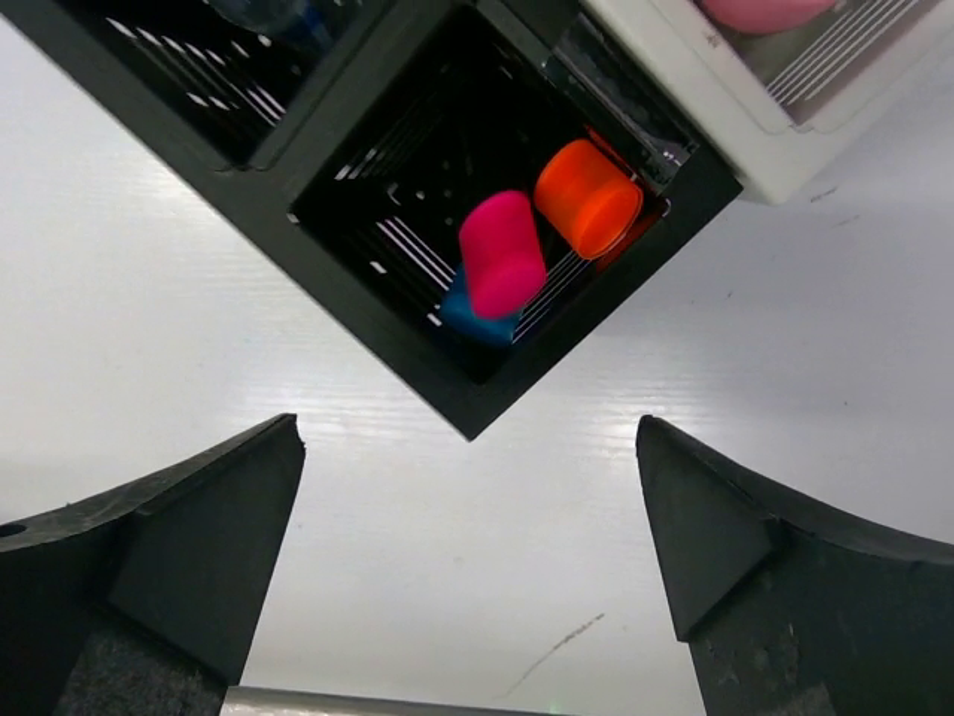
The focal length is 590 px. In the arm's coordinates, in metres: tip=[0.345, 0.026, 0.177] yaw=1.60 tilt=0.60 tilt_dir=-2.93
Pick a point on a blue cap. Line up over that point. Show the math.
Blue cap: at (465, 318)
Going straight down, the gripper lands at: (482, 392)
Error right in the image ≈ -0.007 m
Error up in the image ≈ 0.019 m
Image right, in the arm's axes = (cos(yaw), sin(yaw)) = (cos(1.60), sin(1.60)) = (-0.029, 1.000)
Image up, in the arm's axes = (-sin(yaw), cos(yaw)) = (-1.000, -0.029)
Move = error right × image right + error up × image up = -0.007 × (-0.029, 1.000) + 0.019 × (-1.000, -0.029) = (-0.019, -0.008) m
Goal = tip + move = (0.345, 0.026) + (-0.019, -0.008) = (0.326, 0.018) m
Length of the move = √((-0.019)² + (-0.008)²) = 0.021 m
Lined up before the move (within 0.02 m)? 0.021 ≥ 0.02, so no
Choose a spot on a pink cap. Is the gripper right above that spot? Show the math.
Pink cap: at (503, 254)
Going straight down, the gripper lands at: (482, 392)
Error right in the image ≈ 0.005 m
Error up in the image ≈ 0.041 m
Image right, in the arm's axes = (cos(yaw), sin(yaw)) = (cos(1.60), sin(1.60)) = (-0.029, 1.000)
Image up, in the arm's axes = (-sin(yaw), cos(yaw)) = (-1.000, -0.029)
Move = error right × image right + error up × image up = 0.005 × (-0.029, 1.000) + 0.041 × (-1.000, -0.029) = (-0.041, 0.004) m
Goal = tip + move = (0.345, 0.026) + (-0.041, 0.004) = (0.304, 0.030) m
Length of the move = √((-0.041)² + 0.004²) = 0.041 m
Lined up (within 0.02 m)? 0.041 ≥ 0.02, so no
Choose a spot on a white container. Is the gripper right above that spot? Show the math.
White container: at (753, 142)
Going straight down, the gripper lands at: (482, 392)
Error right in the image ≈ 0.069 m
Error up in the image ≈ 0.071 m
Image right, in the arm's axes = (cos(yaw), sin(yaw)) = (cos(1.60), sin(1.60)) = (-0.029, 1.000)
Image up, in the arm's axes = (-sin(yaw), cos(yaw)) = (-1.000, -0.029)
Move = error right × image right + error up × image up = 0.069 × (-0.029, 1.000) + 0.071 × (-1.000, -0.029) = (-0.073, 0.067) m
Goal = tip + move = (0.345, 0.026) + (-0.073, 0.067) = (0.272, 0.093) m
Length of the move = √((-0.073)² + 0.067²) = 0.099 m
Lined up (within 0.02 m)? 0.099 ≥ 0.02, so no
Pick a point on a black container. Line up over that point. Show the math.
Black container: at (373, 321)
Going straight down, the gripper lands at: (482, 392)
Error right in the image ≈ -0.032 m
Error up in the image ≈ 0.021 m
Image right, in the arm's axes = (cos(yaw), sin(yaw)) = (cos(1.60), sin(1.60)) = (-0.029, 1.000)
Image up, in the arm's axes = (-sin(yaw), cos(yaw)) = (-1.000, -0.029)
Move = error right × image right + error up × image up = -0.032 × (-0.029, 1.000) + 0.021 × (-1.000, -0.029) = (-0.020, -0.033) m
Goal = tip + move = (0.345, 0.026) + (-0.020, -0.033) = (0.325, -0.007) m
Length of the move = √((-0.020)² + (-0.033)²) = 0.039 m
Lined up before the move (within 0.02 m)? 0.039 ≥ 0.02, so no
